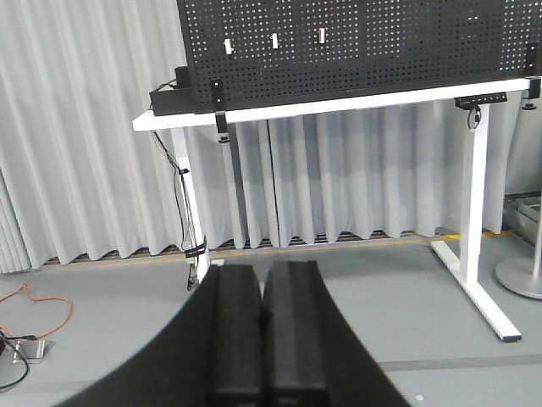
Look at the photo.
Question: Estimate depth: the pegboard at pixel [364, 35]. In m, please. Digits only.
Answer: 1.13

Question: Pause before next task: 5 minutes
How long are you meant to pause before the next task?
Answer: 5 minutes

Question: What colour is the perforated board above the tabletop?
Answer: Black or dark grey

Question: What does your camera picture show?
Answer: It shows a white table with a perforated board on top, standing in front of a pleated curtain, with my gripper in the foreground.

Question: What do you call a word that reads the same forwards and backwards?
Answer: A word that reads the same both ways is called a palindrome.

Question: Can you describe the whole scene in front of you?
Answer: A white table with a dark perforated board along its top stands on a grey floor, with a pale pleated curtain behind it. Cables hang by one of the table's legs, and more wires lie on the floor at the left. My dark gripper reaches up from the bottom of the view.

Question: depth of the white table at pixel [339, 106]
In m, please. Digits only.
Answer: 1.16

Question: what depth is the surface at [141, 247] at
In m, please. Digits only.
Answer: 2.20

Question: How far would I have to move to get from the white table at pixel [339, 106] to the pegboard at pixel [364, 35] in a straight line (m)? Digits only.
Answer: 0.20

